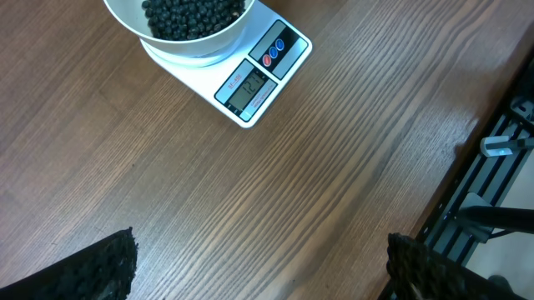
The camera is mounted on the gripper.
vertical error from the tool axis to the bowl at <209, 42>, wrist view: 2 in up
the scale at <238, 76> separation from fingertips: 11 in
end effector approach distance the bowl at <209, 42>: 9 in
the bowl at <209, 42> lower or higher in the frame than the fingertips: higher
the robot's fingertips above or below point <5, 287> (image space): above
